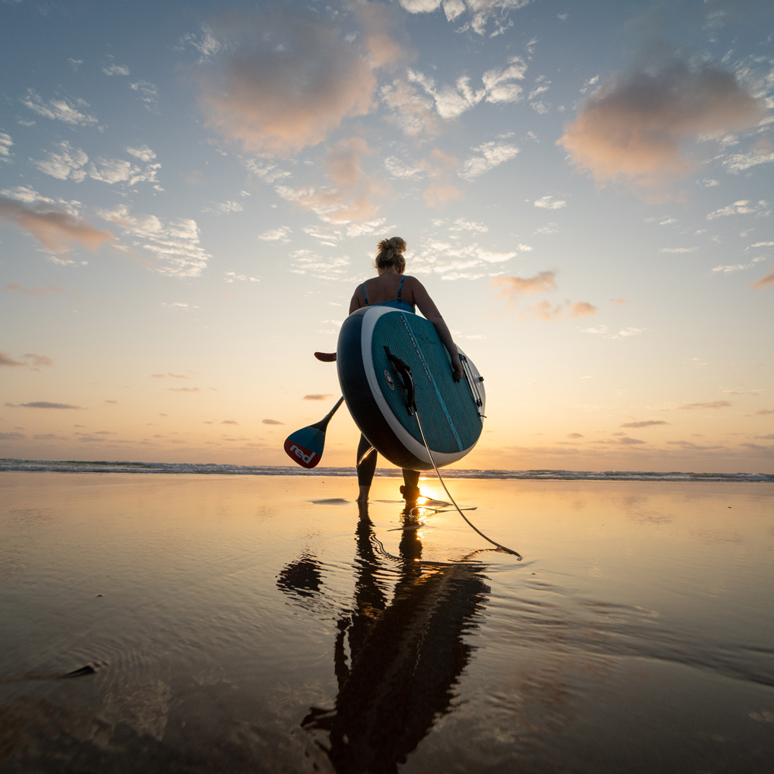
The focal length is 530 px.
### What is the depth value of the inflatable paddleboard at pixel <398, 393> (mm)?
2545 millimeters

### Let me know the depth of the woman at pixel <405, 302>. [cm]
326.9 centimeters

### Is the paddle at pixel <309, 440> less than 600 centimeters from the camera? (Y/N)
Y

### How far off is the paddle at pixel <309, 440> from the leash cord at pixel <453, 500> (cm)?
177.4 centimeters

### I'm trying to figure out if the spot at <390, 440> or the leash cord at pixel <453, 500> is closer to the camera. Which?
the leash cord at pixel <453, 500>

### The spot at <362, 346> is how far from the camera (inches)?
100.1 inches

